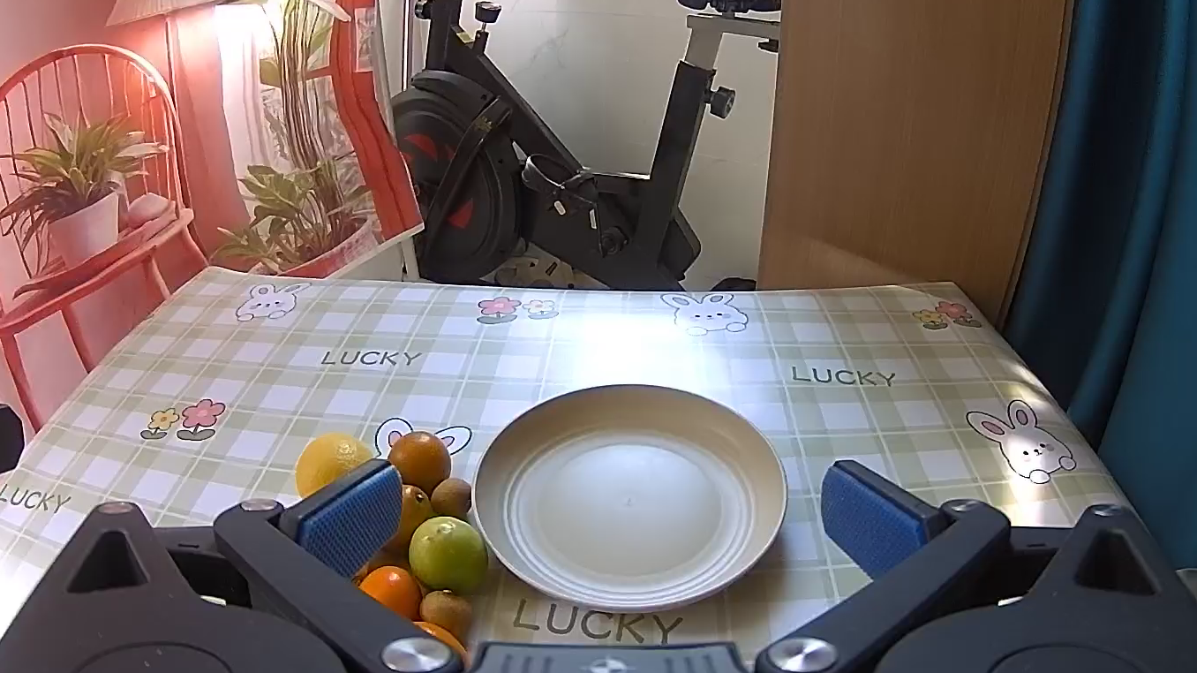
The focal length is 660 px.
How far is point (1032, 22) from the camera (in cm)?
50.6
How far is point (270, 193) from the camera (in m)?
1.128
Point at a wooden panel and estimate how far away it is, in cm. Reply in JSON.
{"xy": [922, 30], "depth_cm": 57.3}
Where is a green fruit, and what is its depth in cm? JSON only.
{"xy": [448, 551], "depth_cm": 33.2}
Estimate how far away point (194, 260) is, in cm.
100.4
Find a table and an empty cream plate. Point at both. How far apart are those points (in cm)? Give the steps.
Table: at (524, 357), depth ≈ 56.0 cm
Empty cream plate: at (629, 496), depth ≈ 41.3 cm
Gap in the image plane ≈ 11.6 cm
Depth gap = 56.0 − 41.3 = 14.7 cm
Total distance = √(gap in the image plane² + depth gap²) = √(11.6² + 14.7²) = 18.7 cm
